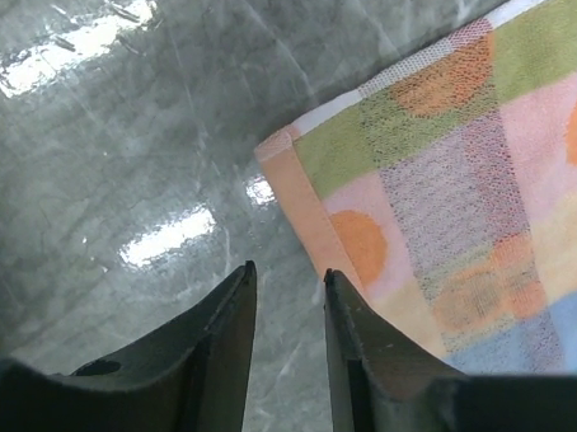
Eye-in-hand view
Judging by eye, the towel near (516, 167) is 8.8 inches from the camera.
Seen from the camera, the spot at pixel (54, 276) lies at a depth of 8.2 inches.
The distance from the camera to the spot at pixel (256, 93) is 7.5 inches.
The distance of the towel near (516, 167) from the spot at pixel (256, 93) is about 4.9 inches.
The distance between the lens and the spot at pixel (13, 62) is 6.8 inches.
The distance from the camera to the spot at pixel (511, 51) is 7.9 inches.
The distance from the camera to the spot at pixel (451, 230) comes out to 9.2 inches.
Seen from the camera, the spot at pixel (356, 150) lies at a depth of 8.2 inches.
